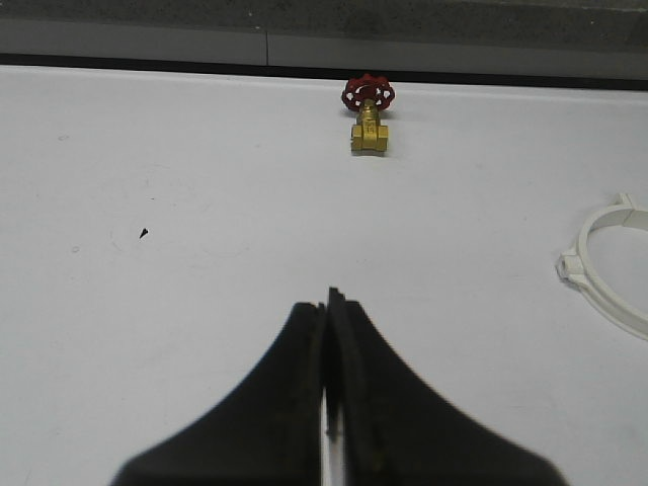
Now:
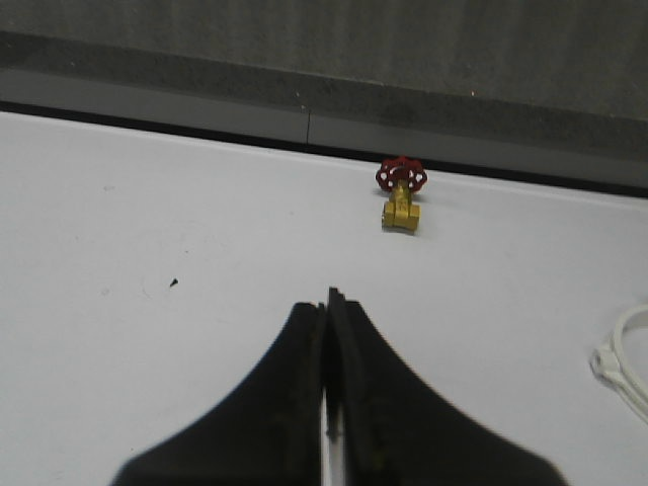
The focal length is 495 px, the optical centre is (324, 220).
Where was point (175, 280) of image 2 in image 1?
[145, 230]
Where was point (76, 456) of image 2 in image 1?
[71, 412]
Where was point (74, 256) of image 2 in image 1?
[38, 216]
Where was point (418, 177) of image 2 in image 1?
[385, 94]
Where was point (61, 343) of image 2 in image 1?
[39, 306]
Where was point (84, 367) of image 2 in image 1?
[66, 327]
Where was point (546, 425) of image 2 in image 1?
[513, 333]
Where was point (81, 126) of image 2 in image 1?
[23, 69]
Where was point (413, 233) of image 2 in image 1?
[383, 154]
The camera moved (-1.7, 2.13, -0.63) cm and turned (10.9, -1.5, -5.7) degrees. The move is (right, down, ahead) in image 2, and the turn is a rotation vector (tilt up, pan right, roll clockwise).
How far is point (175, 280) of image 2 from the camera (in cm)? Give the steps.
Same point in image 1: (145, 230)
Lens distortion: small
With the camera's turn undone = (145, 230) rotated by (-10.9, 1.5, 5.7) degrees = (152, 307)
Shift in y = 307 - 280 = 27 px
Pixels from centre = 307 - 220 = 87 px
Depth = (focal length * move down - pixels from centre * move ahead) / shift = (495 * 2.13 - 87 * (-0.63)) / 27 = (1054.35 - (-54.81)) / 27 = 1109.16 / 27 = 41.1 cm
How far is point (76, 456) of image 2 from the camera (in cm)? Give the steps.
Same point in image 1: (71, 412)
Lens distortion: small
With the camera's turn undone = (71, 412) rotated by (-10.9, 1.5, 5.7) degrees = (40, 498)
Shift in y = 498 - 456 = 42 px
Pixels from centre = 498 - 220 = 278 px
Depth = (focal length * move down - pixels from centre * move ahead) / shift = (495 * 2.13 - 278 * (-0.63)) / 42 = (1054.35 - (-175.14)) / 42 = 1229.49 / 42 = 29.3 cm
